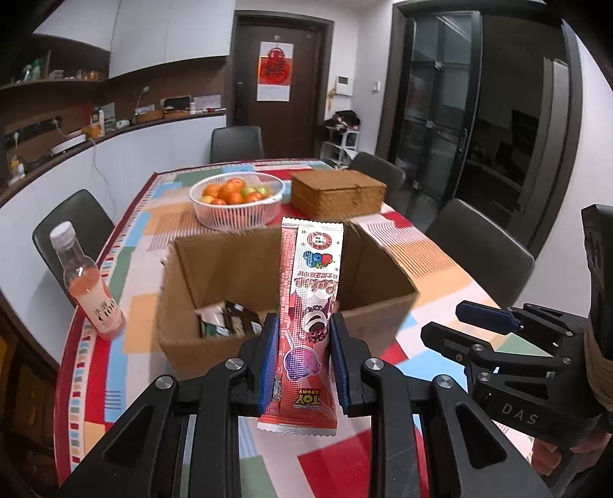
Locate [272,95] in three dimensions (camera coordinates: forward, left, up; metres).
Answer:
(1.917, 0.312, 1.645)

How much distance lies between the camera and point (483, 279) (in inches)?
20.34

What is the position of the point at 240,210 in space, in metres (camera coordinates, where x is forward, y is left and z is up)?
(0.504, 0.142, 0.113)

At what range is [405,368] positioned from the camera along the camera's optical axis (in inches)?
11.57

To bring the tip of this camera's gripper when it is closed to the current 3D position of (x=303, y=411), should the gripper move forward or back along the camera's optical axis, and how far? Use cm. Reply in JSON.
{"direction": "back", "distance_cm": 3.3}

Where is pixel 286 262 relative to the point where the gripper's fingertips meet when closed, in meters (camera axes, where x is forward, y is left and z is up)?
(-0.008, 0.009, 0.034)

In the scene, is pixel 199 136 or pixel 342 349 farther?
pixel 199 136

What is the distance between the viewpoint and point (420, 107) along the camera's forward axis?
1346mm

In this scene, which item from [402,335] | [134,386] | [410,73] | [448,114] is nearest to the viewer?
[134,386]

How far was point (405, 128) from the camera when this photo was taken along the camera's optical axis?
5.174 feet

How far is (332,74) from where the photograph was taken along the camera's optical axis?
5.824 ft

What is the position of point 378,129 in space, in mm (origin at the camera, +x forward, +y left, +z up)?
(1732, -644, 1132)

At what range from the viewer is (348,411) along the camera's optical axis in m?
0.066

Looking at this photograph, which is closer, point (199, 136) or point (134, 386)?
point (134, 386)

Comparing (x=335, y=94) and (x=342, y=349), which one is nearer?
(x=342, y=349)

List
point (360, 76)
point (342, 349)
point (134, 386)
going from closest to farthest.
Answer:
point (342, 349)
point (134, 386)
point (360, 76)

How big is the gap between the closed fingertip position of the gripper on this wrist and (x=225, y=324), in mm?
195

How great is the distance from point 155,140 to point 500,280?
2.199 metres

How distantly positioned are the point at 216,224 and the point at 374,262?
1.305ft

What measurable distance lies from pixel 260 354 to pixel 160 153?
79.69 inches

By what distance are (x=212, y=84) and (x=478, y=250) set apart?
2.223m

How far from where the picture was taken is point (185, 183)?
81.7cm

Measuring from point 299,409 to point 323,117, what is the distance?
2485 mm

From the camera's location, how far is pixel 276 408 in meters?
0.098

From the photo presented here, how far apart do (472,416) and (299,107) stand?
2.620 metres

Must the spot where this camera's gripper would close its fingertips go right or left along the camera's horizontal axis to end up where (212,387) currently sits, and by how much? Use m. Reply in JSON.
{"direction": "left", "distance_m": 0.030}

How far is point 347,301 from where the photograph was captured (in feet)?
1.151
